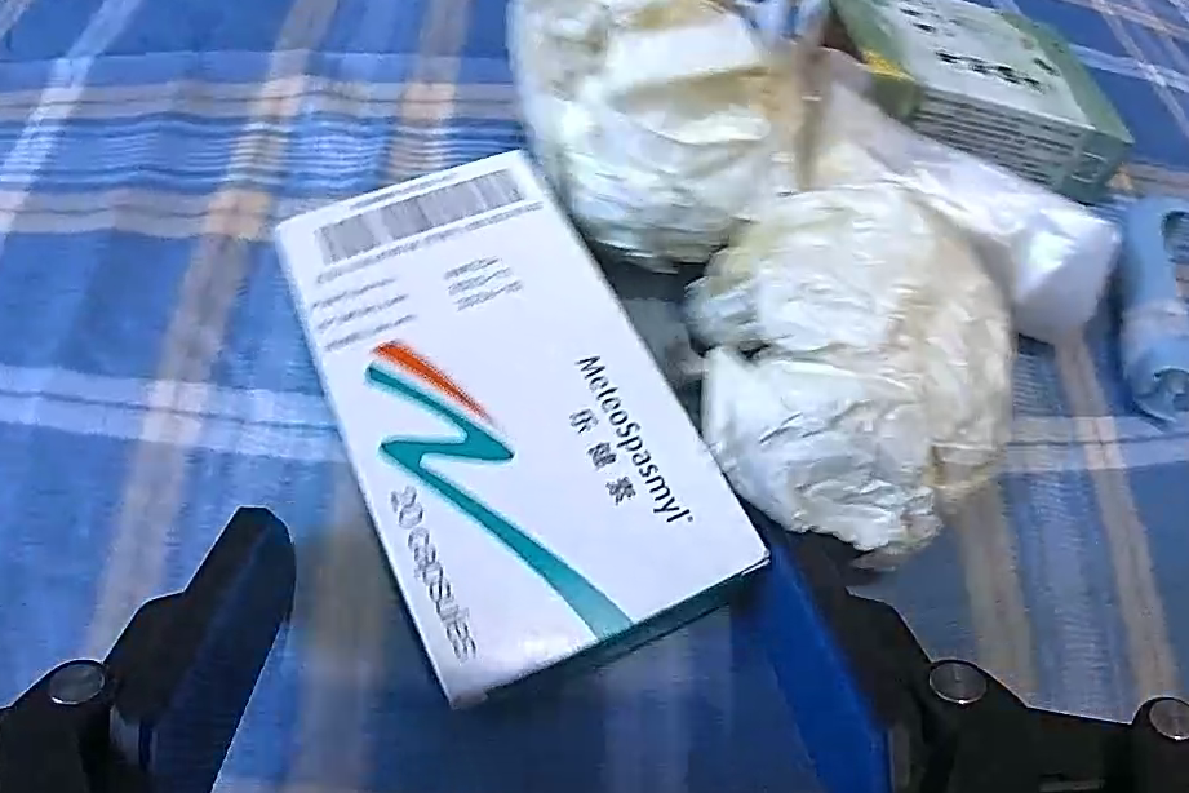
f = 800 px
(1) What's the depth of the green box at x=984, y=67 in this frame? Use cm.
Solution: 16.4 cm
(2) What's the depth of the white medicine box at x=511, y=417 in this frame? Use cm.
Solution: 11.7 cm
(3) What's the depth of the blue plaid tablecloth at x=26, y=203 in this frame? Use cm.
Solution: 16.4 cm
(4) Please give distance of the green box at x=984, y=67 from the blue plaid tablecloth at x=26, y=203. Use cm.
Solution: 23.3 cm
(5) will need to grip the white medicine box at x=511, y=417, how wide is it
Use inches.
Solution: 1.9 in
